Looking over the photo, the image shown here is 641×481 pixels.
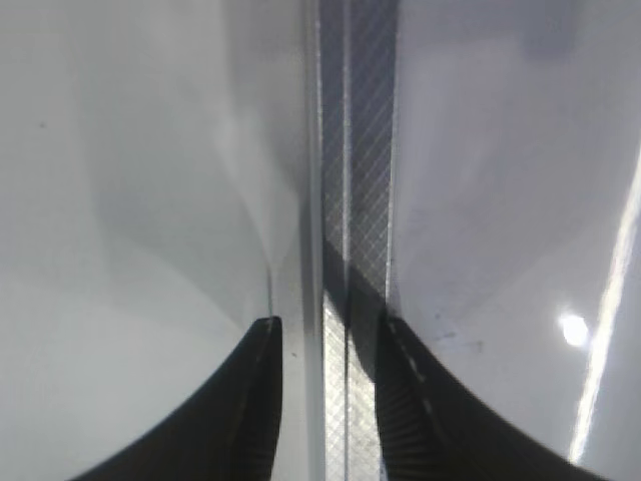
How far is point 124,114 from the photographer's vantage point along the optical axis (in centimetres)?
10.7

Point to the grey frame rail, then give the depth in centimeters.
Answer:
(314,220), 12.2 centimeters

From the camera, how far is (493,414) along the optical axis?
0.257 feet

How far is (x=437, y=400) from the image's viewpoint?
0.081 meters

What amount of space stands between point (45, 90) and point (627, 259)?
6.07 inches

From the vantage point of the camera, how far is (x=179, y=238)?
0.391 ft

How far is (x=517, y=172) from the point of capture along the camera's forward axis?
125 millimetres

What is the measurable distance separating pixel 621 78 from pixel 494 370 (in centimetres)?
8.7

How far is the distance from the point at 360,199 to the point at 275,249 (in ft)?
0.080

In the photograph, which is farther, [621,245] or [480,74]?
[621,245]

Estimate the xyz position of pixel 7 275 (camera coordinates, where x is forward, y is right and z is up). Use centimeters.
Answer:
(11.6, -7.3, -1.2)

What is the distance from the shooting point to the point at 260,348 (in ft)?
0.324

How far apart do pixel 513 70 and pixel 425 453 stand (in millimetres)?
86

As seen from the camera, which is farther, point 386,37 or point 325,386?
point 325,386

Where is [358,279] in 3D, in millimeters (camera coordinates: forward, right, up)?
(129, 10, -14)

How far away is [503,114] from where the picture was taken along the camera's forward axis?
11.9 centimetres

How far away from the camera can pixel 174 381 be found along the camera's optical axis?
136mm

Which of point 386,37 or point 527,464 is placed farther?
point 386,37
